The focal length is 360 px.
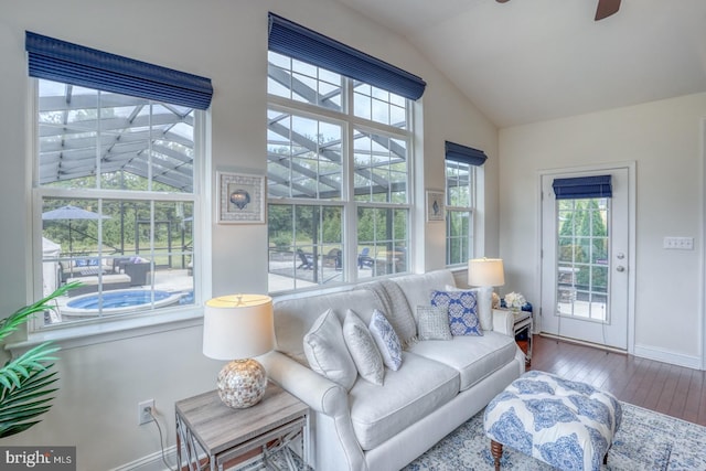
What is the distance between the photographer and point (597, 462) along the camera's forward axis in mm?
1592

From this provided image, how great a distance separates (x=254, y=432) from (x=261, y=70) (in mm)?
2152

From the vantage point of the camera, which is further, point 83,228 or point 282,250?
point 282,250

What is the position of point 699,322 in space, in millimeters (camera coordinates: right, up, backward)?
(3314, -832, -3414)

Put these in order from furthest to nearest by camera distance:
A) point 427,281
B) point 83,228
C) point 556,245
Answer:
point 556,245 → point 427,281 → point 83,228

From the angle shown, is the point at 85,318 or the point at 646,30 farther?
the point at 646,30

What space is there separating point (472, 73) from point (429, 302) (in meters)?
2.49

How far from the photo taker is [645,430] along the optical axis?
2.40 metres

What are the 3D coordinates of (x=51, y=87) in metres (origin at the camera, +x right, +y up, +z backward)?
(-1.51, 0.74, -1.78)

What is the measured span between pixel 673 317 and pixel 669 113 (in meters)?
2.03

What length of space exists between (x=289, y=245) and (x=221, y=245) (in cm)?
59

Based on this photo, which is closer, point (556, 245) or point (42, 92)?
point (42, 92)

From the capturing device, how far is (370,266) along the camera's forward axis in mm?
3281

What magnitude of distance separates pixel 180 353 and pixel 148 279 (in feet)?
1.53

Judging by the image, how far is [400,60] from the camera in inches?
134

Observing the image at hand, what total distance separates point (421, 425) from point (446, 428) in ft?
0.91

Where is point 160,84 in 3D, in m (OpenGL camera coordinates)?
(-1.05, 0.83, -1.95)

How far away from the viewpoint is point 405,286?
307 centimetres

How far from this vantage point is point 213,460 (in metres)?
1.44

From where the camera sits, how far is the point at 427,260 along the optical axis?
363 centimetres

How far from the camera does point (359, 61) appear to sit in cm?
296

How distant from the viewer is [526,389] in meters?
2.04

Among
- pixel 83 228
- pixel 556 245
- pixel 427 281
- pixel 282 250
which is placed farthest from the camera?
pixel 556 245
